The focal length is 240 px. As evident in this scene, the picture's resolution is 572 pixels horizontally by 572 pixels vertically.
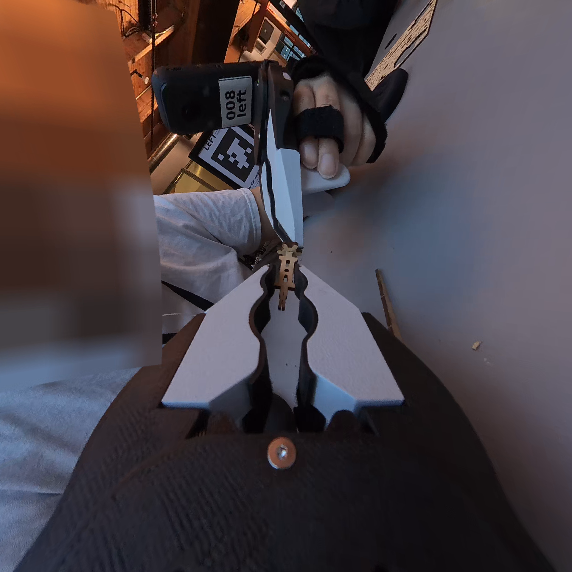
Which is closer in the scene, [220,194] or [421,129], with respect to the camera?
[421,129]

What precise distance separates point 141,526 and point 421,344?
0.426ft

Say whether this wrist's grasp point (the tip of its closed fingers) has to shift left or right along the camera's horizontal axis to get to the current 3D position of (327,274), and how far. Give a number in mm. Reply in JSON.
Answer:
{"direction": "right", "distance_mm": 47}

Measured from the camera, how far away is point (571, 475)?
0.225ft

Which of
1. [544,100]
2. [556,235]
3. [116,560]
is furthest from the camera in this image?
[544,100]

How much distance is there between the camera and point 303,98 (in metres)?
0.178

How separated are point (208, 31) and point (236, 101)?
6.261 meters

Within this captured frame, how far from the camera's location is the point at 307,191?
169 mm

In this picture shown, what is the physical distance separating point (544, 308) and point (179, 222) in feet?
1.324

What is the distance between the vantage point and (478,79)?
19.9cm

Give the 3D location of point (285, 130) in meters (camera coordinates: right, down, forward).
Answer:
(0.000, -0.103, 0.158)

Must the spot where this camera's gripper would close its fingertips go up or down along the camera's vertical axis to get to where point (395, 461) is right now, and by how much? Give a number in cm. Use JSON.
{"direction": "down", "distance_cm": 4.9}

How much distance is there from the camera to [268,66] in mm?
172

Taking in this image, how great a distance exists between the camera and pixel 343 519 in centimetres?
4.2

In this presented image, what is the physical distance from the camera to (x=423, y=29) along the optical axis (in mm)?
386

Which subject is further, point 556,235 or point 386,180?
point 386,180

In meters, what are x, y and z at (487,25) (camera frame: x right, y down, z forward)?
(0.192, -0.249, 0.229)

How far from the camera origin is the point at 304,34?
4.247 ft

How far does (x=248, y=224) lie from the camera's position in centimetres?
42.7

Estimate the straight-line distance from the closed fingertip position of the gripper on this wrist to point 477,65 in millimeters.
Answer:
253

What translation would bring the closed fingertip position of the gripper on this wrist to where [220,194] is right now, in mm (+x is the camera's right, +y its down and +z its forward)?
(-112, -147, 265)

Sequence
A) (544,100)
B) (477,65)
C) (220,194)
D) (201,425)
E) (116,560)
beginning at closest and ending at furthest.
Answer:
(116,560)
(201,425)
(544,100)
(477,65)
(220,194)

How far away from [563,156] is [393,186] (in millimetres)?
126

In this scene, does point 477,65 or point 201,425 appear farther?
point 477,65

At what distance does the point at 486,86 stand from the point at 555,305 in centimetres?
19.5

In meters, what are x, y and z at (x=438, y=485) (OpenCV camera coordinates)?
(0.029, 0.038, 0.045)

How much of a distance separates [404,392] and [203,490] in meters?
0.053
